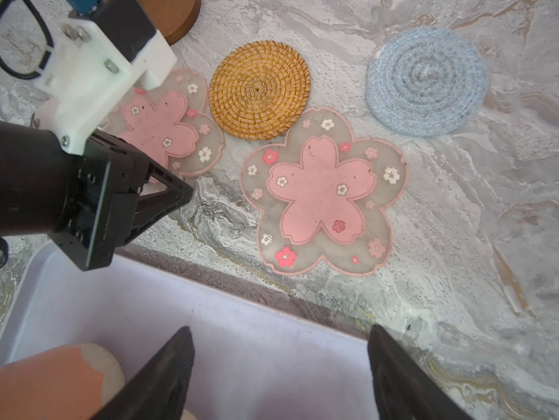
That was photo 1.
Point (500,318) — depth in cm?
18.9
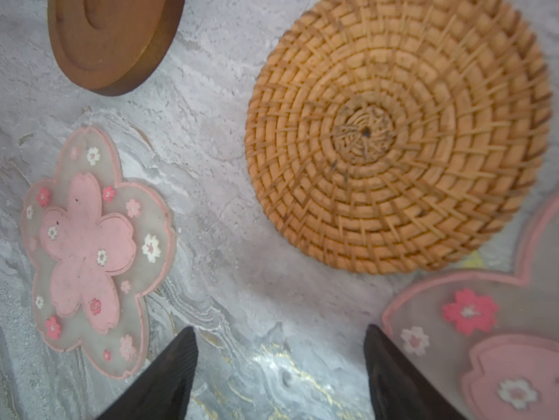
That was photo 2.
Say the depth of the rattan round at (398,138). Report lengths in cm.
8.8
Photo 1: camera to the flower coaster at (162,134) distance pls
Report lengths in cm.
25.2
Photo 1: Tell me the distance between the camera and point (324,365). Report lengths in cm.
19.6
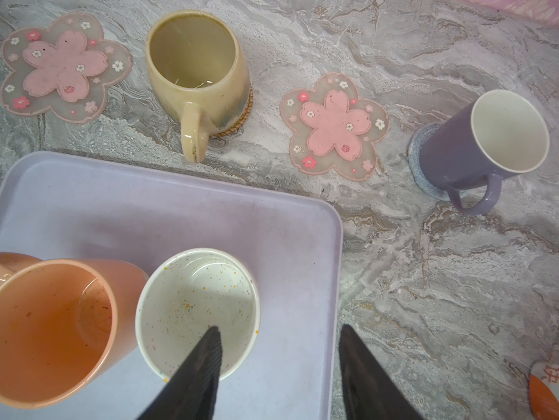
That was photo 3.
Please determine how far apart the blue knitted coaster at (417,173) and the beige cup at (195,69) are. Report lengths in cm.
30.6
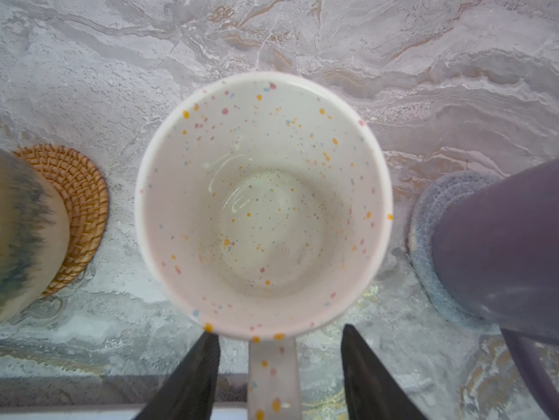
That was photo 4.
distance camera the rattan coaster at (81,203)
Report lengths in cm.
17.3
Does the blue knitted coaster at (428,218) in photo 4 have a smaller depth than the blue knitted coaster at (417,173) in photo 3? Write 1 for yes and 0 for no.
1
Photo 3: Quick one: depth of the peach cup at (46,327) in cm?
20.3
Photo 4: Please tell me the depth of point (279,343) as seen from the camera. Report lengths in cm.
8.5
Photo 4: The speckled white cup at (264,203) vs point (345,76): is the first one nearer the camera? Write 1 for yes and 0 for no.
1
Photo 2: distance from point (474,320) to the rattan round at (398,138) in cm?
6.6
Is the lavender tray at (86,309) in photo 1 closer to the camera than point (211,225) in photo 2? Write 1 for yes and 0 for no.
0
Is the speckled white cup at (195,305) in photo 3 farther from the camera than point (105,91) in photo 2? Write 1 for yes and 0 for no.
1
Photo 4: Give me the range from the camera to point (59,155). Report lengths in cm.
17.9
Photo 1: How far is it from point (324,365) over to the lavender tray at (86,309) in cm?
22.9
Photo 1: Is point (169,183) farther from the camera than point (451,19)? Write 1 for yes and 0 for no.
0
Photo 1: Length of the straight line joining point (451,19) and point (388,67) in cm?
8.1
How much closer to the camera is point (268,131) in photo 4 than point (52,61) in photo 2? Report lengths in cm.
5.4
